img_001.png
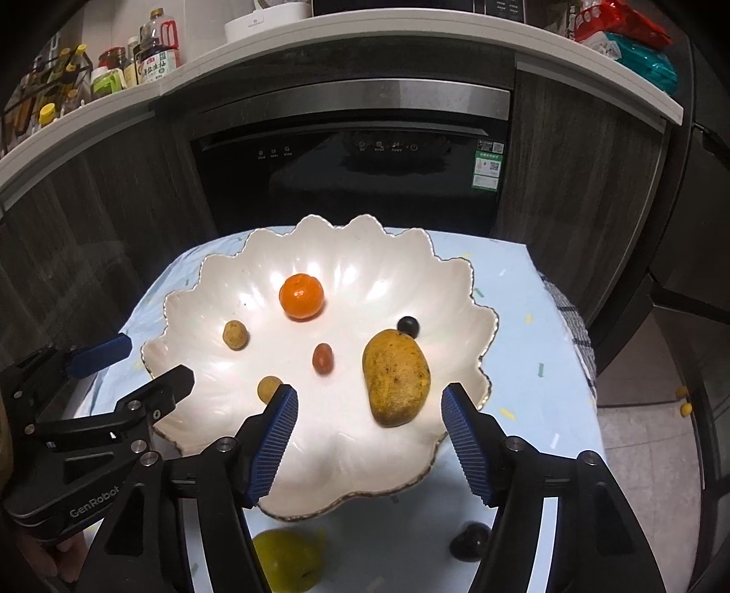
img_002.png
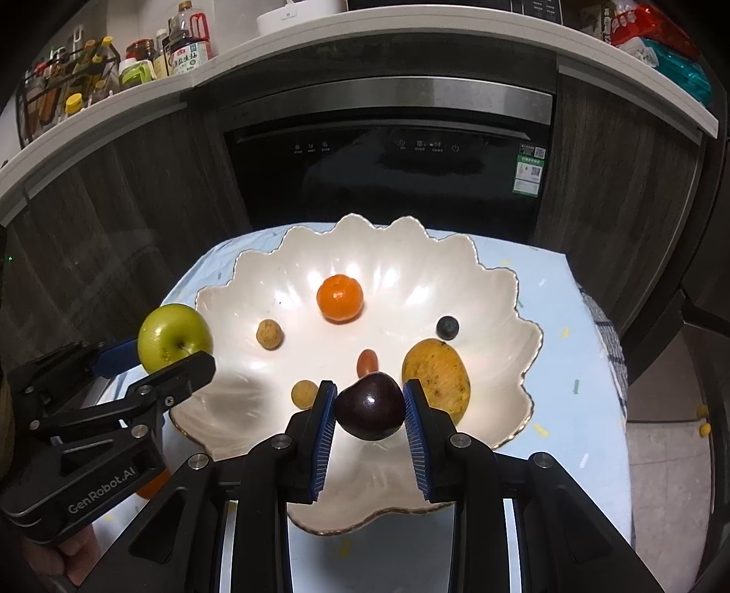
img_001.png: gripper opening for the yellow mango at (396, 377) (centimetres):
4.7
